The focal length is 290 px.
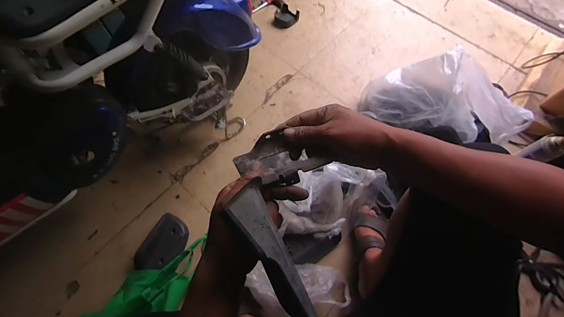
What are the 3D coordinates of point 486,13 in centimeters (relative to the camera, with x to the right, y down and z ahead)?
(88.6, -63.0, 126.6)

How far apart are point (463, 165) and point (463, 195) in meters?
0.044

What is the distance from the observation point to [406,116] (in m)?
0.899

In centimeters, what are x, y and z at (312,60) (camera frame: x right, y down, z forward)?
(11.9, -38.0, 113.1)

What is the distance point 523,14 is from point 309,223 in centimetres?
135.7

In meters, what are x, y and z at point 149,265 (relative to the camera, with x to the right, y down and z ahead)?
(-0.354, 0.288, 0.783)

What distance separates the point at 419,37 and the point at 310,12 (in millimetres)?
459

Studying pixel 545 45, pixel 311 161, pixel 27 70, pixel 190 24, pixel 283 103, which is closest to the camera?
pixel 311 161

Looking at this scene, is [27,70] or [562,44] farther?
[562,44]

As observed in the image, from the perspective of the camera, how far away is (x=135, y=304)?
0.659 m

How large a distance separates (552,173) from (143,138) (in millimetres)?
1029

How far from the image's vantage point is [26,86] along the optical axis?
569mm

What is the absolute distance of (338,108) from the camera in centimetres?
39.6

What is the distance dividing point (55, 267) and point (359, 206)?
0.868 meters

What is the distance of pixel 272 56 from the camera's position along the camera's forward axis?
3.690 ft

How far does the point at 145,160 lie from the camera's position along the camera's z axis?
38.01 inches

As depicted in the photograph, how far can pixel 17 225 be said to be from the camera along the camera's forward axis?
2.139ft

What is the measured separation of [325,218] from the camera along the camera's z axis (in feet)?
2.685

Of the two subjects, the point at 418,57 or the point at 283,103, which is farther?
the point at 418,57

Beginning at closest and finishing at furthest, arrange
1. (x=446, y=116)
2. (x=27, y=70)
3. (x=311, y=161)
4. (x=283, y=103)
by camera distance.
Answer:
(x=311, y=161), (x=27, y=70), (x=446, y=116), (x=283, y=103)

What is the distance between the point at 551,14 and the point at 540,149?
854 millimetres

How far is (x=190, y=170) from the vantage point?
0.955m
